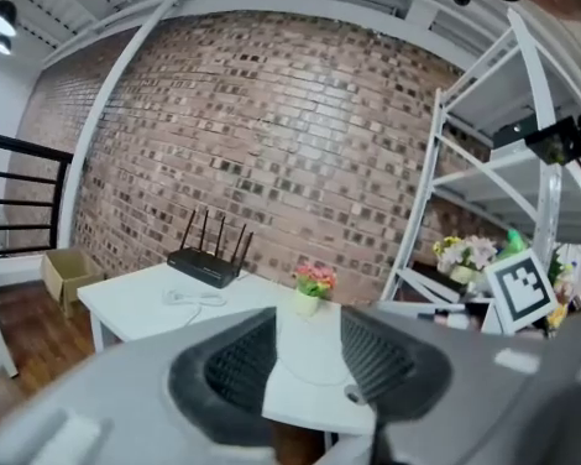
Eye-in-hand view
Depth check: which is nearer the camera, the table at pixel 151,302 or the point at 298,68? Use a full sentence.
Between the table at pixel 151,302 and the point at 298,68, the one that comes first in depth is the table at pixel 151,302.

Depth check: which is nearer the camera, the point at 134,142 or the point at 399,309? Use a full sentence.
Between the point at 134,142 and the point at 399,309, the one that comes first in depth is the point at 399,309.

Depth check: which is nearer the camera, the point at 160,200 or the point at 301,95? Use a full sentence.
Between the point at 160,200 and the point at 301,95, the one that comes first in depth is the point at 301,95.

I'd like the distance from the camera to the point at 140,234. Use a full sentence.
From where the picture was taken, the point at 140,234 is about 924 mm away.

Length of the straight line joining the point at 140,234 and the table at pixel 151,302? Use a full sentence.
The Euclidean distance from the point at 140,234 to the table at pixel 151,302 measures 738 mm.

What's the depth to the point at 176,229? Use a full sentence.
In camera coordinates, the point at 176,229 has a depth of 895 mm.

